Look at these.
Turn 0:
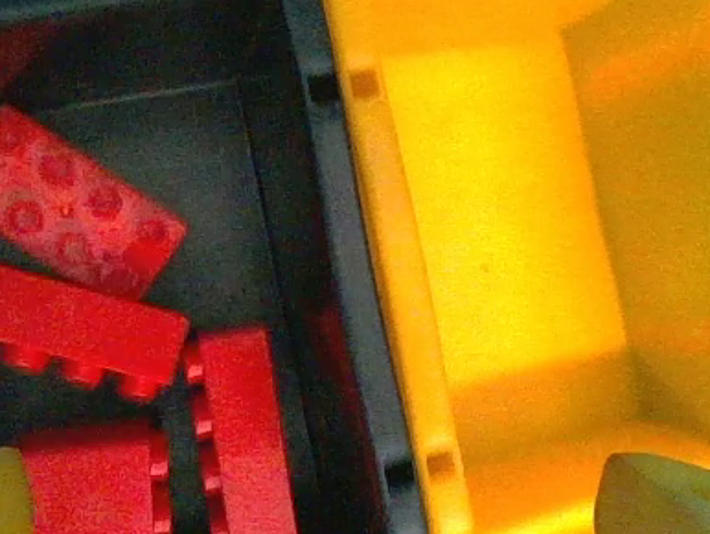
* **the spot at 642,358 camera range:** 0.26 metres
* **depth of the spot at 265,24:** 0.18 metres
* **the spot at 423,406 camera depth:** 0.17 metres
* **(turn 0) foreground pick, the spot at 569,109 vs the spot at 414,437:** The spot at 414,437
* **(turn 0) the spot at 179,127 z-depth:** 0.23 metres
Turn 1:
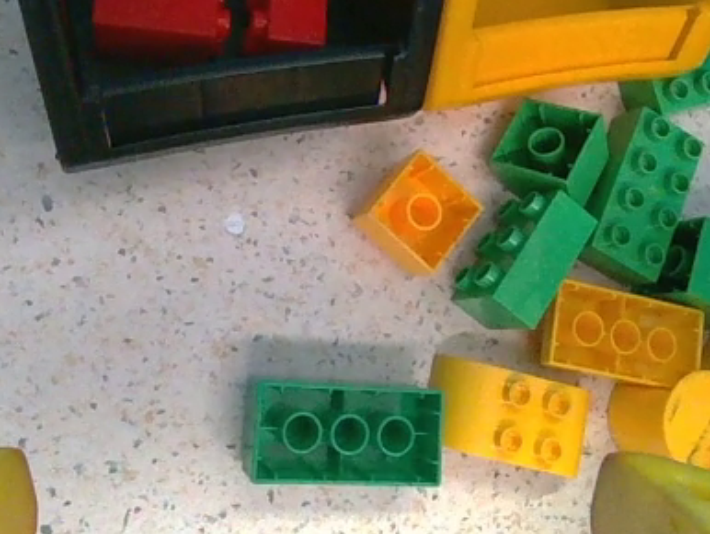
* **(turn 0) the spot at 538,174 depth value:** 0.26 metres
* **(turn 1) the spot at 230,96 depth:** 0.21 metres
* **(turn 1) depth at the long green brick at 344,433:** 0.24 metres
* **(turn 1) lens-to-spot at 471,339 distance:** 0.28 metres
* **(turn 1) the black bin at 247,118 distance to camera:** 0.22 metres
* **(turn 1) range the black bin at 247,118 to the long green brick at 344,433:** 0.11 metres
